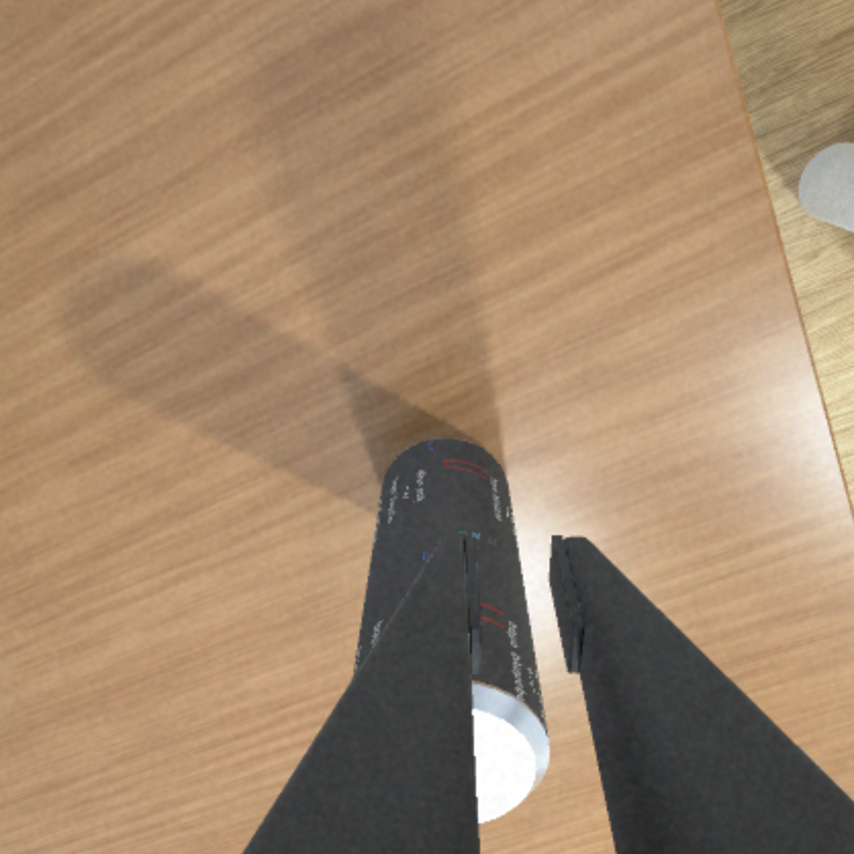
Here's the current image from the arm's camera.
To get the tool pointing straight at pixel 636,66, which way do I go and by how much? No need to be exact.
To point right at pixel 636,66, I need to shift 51 millimeters right and 68 millimeters up.
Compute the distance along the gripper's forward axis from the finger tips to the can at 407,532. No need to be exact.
Ignoring sideways offset, the can at 407,532 is ahead of the fingertips along the gripper's axis by 96 millimeters.
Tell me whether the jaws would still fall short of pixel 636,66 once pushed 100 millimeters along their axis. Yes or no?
Yes.
